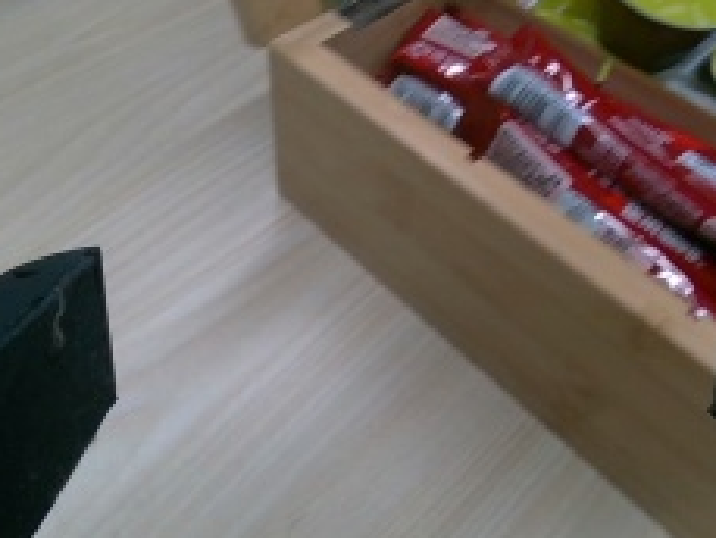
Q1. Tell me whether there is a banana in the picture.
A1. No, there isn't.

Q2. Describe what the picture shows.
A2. A wooden box holding shiny red packets sits on a pale wood-grain surface, with dark gripper parts at the edges of the view.

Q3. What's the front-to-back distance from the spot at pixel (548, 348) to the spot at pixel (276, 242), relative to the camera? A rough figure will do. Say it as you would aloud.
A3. seven centimetres

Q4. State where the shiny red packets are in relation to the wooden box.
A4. The shiny red packets are inside the wooden box.

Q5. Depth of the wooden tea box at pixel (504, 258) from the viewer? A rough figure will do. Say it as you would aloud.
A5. nineteen centimetres

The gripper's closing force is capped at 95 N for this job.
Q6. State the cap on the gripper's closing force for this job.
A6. The gripper's closing force is capped at 95 N.

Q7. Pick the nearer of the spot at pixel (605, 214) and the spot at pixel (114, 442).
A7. the spot at pixel (605, 214)

